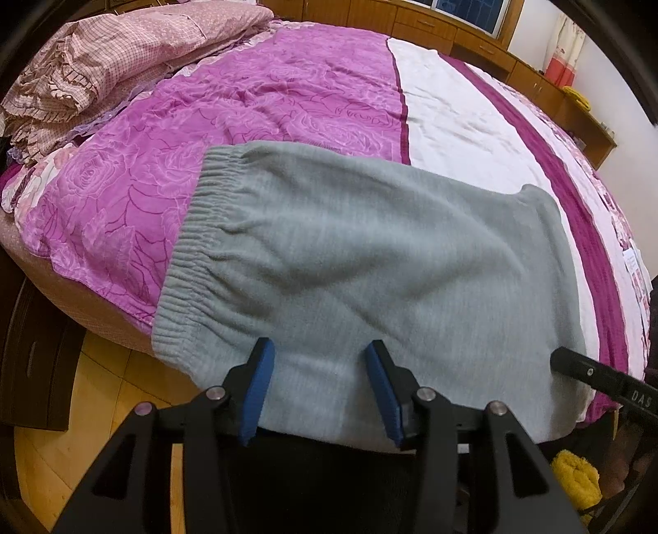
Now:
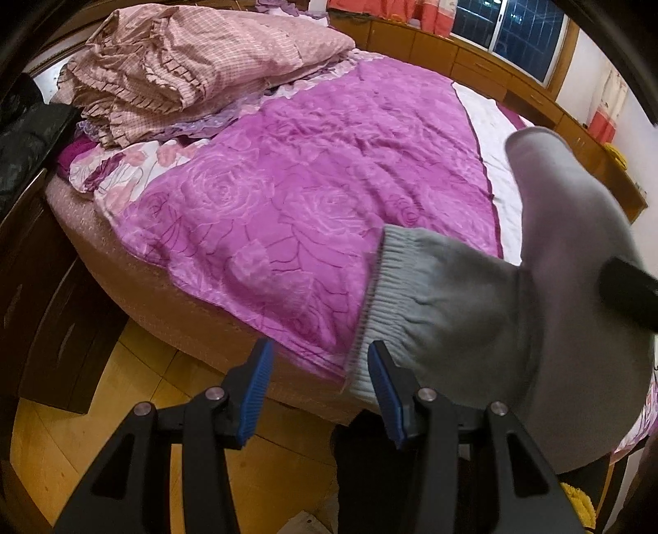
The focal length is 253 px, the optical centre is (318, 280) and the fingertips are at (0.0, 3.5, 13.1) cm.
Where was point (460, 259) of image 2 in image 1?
[306, 166]
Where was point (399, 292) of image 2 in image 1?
[206, 223]
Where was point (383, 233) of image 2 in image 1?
[204, 162]
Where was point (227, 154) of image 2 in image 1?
[101, 140]
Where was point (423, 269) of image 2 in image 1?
[245, 189]
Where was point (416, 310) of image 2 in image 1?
[224, 242]
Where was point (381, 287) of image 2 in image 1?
[186, 221]
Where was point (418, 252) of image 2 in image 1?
[245, 170]
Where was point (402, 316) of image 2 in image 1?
[205, 254]
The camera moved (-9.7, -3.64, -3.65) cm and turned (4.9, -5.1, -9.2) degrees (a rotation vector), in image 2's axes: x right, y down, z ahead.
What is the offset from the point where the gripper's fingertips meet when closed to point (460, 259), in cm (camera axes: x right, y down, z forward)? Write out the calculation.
In image 1: (306, 166)
Lens distortion: too large to triangulate
Depth ≈ 17.0 cm
Right of the camera ≈ 10.8 cm
Down from the camera ≈ -1.6 cm
From the fingertips = (right, down, depth) - fingertips = (10.8, -1.6, 17.0) - (0.0, 3.5, 13.1) = (10.8, -5.1, 3.9) cm
Between the fingers? no
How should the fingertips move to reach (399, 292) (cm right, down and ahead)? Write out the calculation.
In image 1: (206, 223)
Lens distortion: small
Corrected for the turn = (206, 223) rotated by (-4.9, 5.1, 9.2) degrees = (242, 232)
Shift in x = 242 - 399 = -157 px
Pixels from centre = 242 - 318 = -76 px
Depth = (focal length · move right - pixels from centre · move ahead) / shift = (253 · (-9.7) - (-76) · (-3.65)) / (-157) = (-2454.1 - 277.4) / (-157) = -2731.5 / (-157) = 17.4 cm
Right of the camera ≈ 5.8 cm
Down from the camera ≈ 0.9 cm
From the fingertips = (right, down, depth) - fingertips = (5.8, 0.9, 17.4) - (0.0, 3.5, 13.1) = (5.8, -2.6, 4.3) cm
Between the fingers? no
